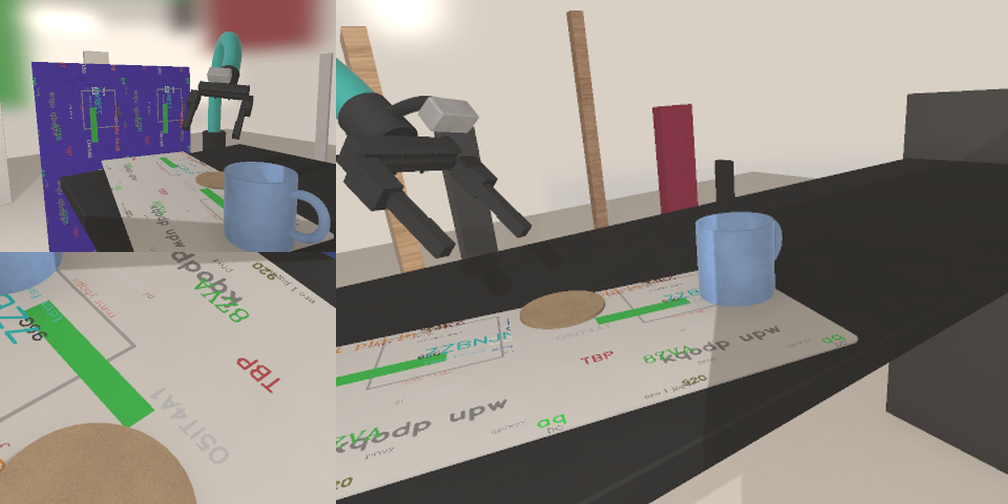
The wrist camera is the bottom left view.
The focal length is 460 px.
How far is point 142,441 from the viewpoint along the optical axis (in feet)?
0.74

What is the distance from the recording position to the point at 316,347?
0.28 metres

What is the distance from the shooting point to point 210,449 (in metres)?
0.23

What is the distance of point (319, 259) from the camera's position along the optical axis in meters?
0.34

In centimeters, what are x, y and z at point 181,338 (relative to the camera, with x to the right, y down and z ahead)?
(0.8, -2.3, 27.3)

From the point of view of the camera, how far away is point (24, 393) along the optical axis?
0.24m

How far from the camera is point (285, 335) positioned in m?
0.28

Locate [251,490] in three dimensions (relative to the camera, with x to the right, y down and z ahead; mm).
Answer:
(40, 53, 217)

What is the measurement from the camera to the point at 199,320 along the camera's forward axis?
284 millimetres

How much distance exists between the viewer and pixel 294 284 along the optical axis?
0.31 meters

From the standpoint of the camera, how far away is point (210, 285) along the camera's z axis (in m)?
0.30
